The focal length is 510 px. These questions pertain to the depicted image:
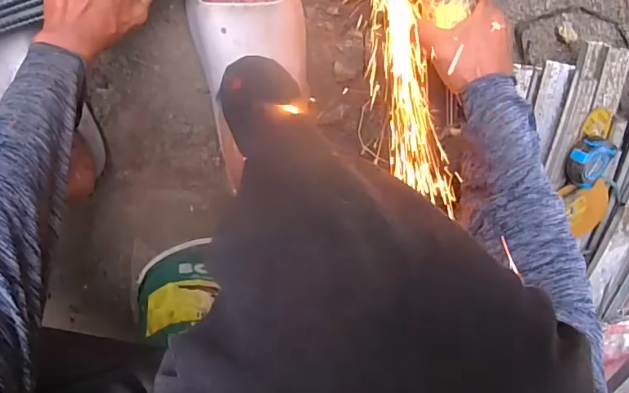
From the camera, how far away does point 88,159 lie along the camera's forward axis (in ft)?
1.783

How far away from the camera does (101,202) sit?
24.66 inches

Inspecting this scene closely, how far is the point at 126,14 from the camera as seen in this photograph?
1.379ft

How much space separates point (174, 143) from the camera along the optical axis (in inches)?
23.84

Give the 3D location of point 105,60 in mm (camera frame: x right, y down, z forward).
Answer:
(-245, -154, 538)

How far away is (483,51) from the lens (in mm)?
446

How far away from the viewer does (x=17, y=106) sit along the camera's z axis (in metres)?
0.330

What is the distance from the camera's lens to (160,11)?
51.5 centimetres

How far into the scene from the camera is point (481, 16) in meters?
0.448

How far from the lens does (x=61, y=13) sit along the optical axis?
1.266ft

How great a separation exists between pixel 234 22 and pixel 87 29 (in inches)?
6.03

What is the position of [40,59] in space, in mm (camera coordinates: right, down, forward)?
(-225, -107, 359)

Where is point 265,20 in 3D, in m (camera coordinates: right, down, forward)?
(-0.050, -0.180, 0.494)
